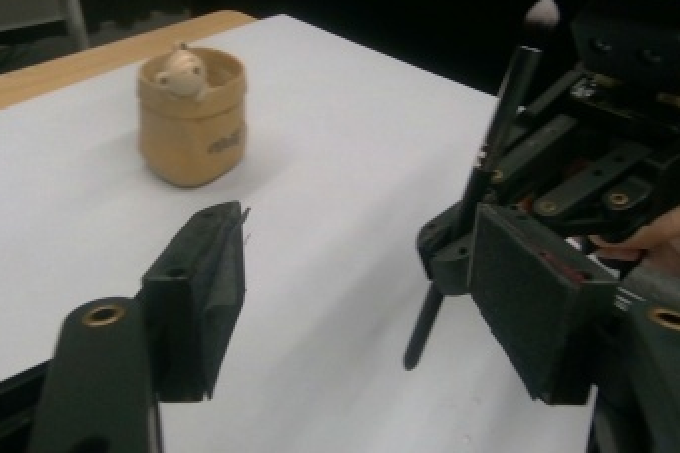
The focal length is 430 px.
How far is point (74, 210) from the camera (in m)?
0.303
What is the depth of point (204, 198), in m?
0.329
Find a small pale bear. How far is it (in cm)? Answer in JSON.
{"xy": [184, 74], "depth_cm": 26.9}
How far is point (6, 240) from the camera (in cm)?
27.7
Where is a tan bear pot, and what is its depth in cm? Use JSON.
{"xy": [192, 134], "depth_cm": 30.4}
